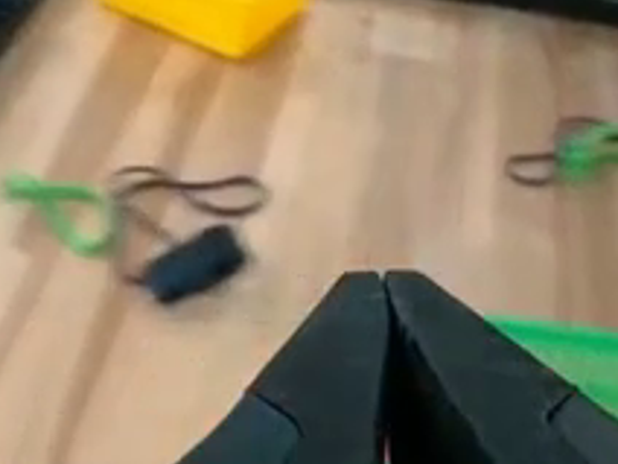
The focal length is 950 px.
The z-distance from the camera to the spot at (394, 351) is 3.4 in.
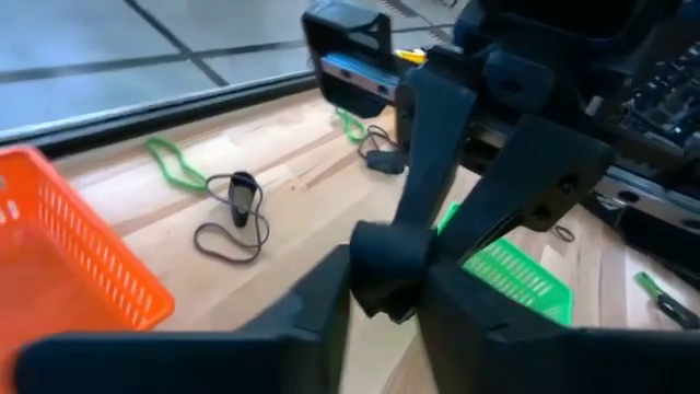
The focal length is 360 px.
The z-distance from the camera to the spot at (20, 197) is 9.3 in.
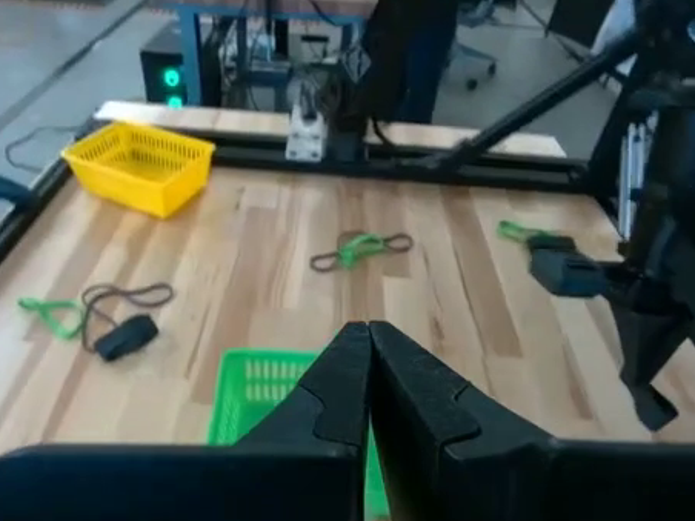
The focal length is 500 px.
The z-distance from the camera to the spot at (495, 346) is 19.3 in.
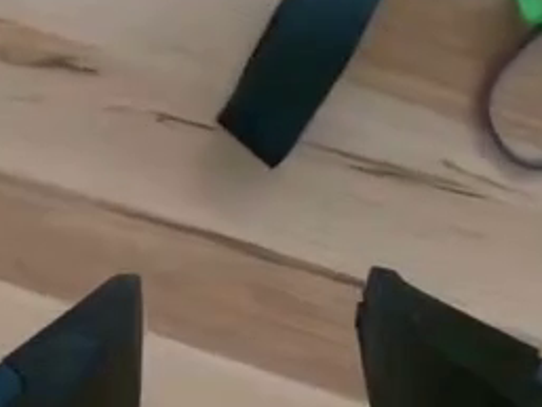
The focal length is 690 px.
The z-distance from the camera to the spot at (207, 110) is 7.6 in.
